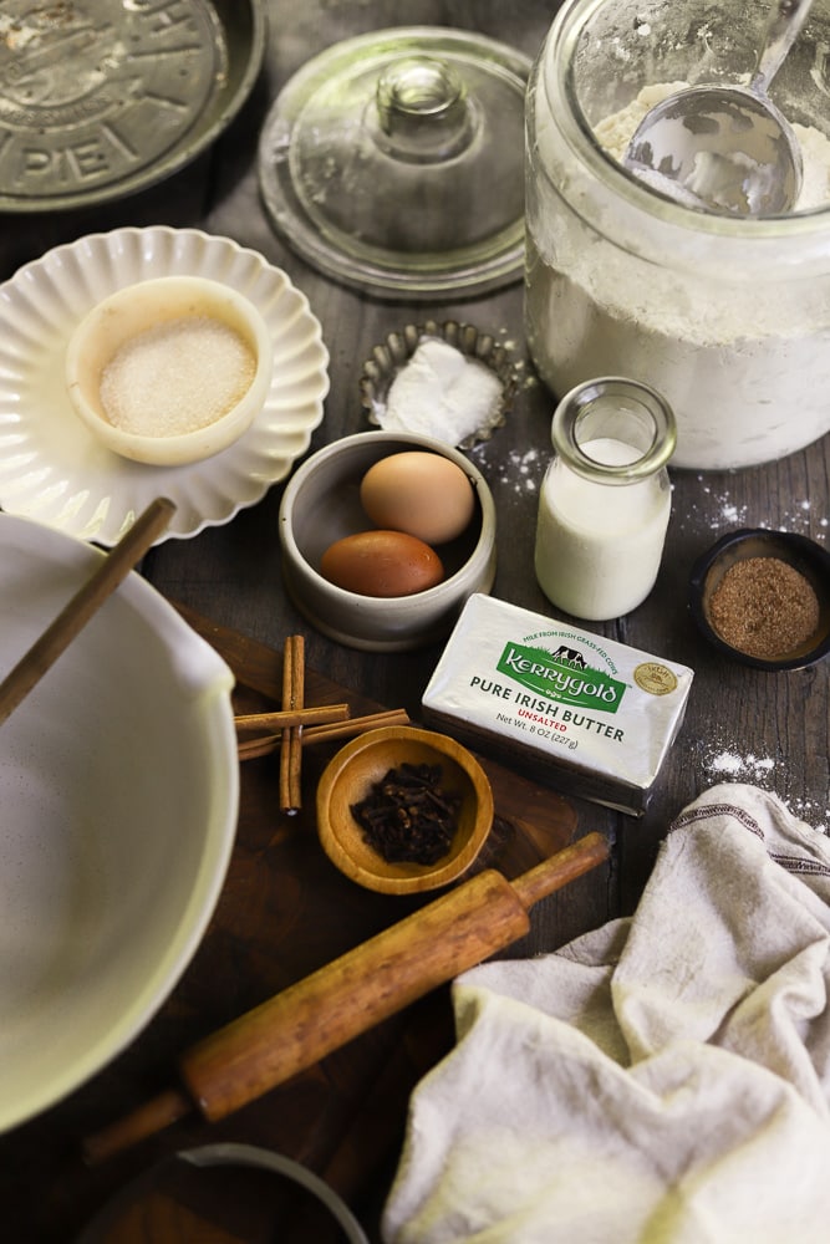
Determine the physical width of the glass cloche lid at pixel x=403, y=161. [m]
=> 0.147 m
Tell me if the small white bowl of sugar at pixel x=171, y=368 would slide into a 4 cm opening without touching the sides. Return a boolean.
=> False
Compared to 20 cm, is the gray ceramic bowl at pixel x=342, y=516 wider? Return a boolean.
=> False
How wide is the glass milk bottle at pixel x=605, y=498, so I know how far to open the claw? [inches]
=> 2.3 in
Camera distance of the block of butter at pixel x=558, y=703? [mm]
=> 855 mm
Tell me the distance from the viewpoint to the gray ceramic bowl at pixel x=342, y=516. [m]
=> 0.934 m
